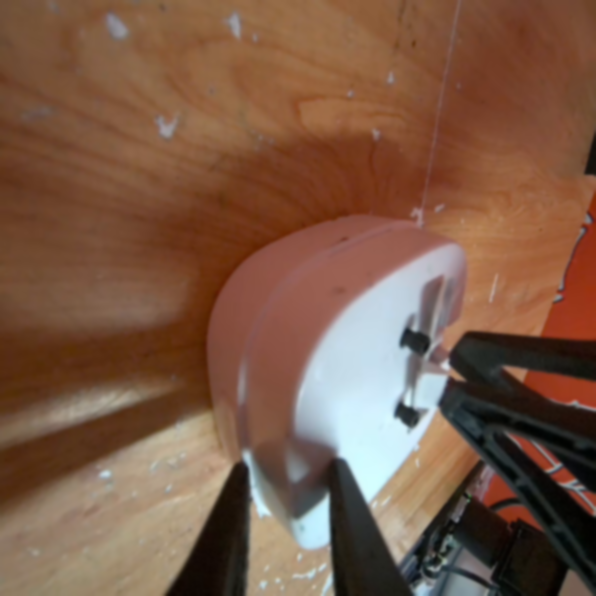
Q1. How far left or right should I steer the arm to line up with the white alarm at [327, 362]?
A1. Right 0.009m

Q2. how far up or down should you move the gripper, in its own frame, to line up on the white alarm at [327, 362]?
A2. Up 0.036m

